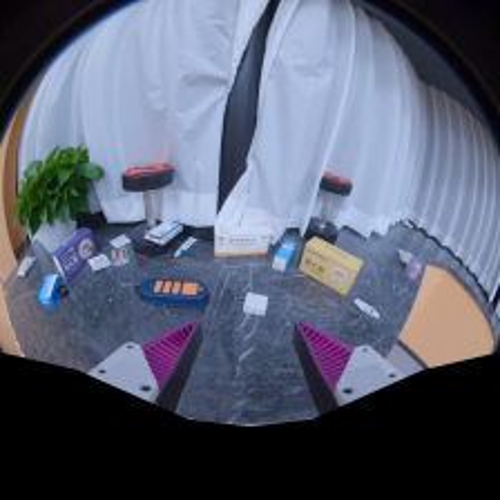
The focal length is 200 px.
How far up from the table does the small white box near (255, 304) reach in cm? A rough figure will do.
2
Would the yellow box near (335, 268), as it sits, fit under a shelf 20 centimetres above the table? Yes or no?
Yes
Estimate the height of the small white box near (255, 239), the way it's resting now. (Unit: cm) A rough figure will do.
8
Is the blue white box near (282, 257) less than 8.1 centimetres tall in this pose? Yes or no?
Yes
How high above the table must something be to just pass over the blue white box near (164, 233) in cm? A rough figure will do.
8
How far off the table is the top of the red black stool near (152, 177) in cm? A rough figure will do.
27
